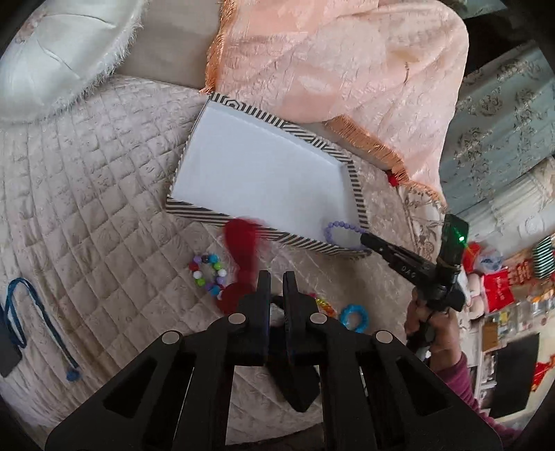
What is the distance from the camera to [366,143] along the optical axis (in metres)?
0.498

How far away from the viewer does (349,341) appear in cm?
6.6

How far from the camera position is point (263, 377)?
8.22 inches

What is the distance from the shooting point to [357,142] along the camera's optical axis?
494 millimetres

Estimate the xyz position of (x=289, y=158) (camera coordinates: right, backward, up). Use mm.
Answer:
(28, -384, 128)

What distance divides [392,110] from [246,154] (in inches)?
15.11

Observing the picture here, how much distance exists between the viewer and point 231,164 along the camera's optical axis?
308 millimetres

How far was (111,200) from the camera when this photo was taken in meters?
0.201

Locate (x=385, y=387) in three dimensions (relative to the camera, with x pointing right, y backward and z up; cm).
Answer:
(3.5, -4.6, -5.0)

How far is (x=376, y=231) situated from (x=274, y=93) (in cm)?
37.3

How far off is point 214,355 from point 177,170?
221mm

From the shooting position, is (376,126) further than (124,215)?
Yes

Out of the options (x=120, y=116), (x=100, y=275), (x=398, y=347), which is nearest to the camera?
(x=398, y=347)

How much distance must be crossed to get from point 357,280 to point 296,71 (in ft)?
1.373

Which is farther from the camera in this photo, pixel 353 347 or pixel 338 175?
pixel 338 175

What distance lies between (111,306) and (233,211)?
0.629 ft

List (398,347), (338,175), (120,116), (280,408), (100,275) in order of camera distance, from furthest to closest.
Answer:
(338,175) → (120,116) → (280,408) → (100,275) → (398,347)

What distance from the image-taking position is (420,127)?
1.523ft

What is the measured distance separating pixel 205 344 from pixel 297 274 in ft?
0.787

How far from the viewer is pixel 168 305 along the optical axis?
194 mm

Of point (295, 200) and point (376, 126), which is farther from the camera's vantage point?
point (376, 126)

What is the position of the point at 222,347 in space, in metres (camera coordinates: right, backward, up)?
(-0.019, -0.066, -0.042)

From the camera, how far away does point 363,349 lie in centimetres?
6.4
